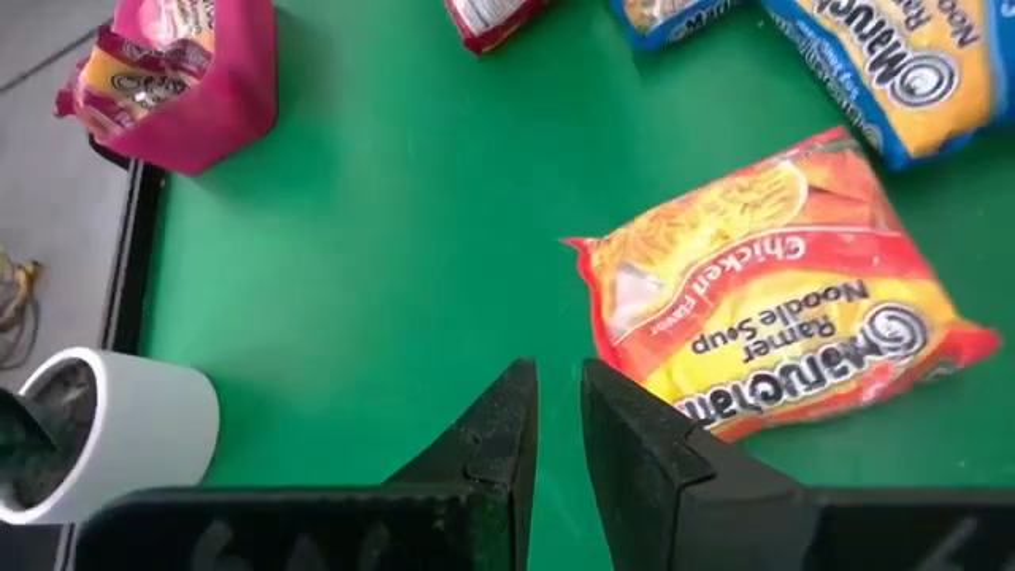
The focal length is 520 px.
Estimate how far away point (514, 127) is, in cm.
31.9
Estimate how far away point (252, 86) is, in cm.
38.9
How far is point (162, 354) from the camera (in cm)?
38.4
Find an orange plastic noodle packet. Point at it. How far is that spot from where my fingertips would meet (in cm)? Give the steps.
Where the fingertips would meet: pixel (559, 380), depth ≈ 11.0 cm
Orange plastic noodle packet: pixel (777, 318), depth ≈ 19.3 cm
Forward = object depth - fingertip depth = 19.3 - 11.0 = 8.3 cm
Right of the fingertips ≈ 9.0 cm
Down from the fingertips ≈ -0.9 cm
Total distance = √(forward² + right² + down²) = √(8.3² + 9.0² + (-0.9)²) = 12.3 cm
